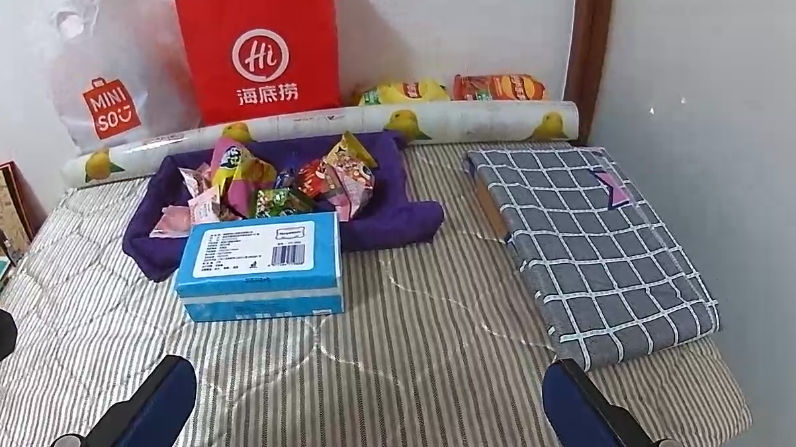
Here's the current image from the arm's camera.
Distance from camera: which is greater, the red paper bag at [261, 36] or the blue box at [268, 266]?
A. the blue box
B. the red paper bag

B

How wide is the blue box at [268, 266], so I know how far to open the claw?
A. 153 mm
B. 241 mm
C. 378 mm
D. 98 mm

D

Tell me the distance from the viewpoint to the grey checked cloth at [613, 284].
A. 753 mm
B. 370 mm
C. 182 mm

B

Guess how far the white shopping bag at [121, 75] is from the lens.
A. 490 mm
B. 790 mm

A

